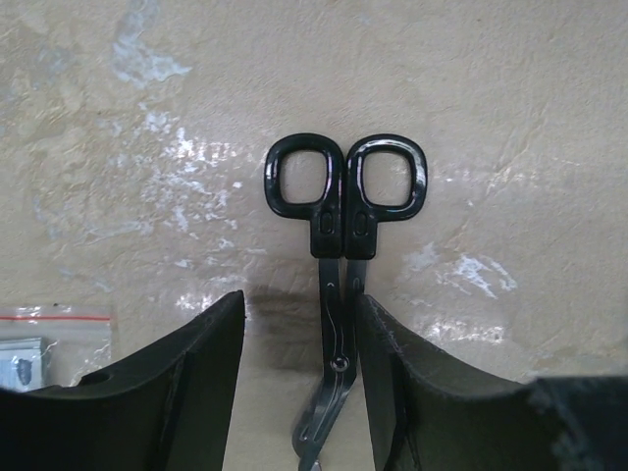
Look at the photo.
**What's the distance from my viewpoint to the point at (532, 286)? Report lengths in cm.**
14.8

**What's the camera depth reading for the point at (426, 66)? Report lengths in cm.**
14.1

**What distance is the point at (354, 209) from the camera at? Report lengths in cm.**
14.6

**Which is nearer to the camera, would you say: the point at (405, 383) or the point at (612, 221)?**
point at (405, 383)

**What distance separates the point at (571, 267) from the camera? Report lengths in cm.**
14.6

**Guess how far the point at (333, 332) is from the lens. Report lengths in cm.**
15.2

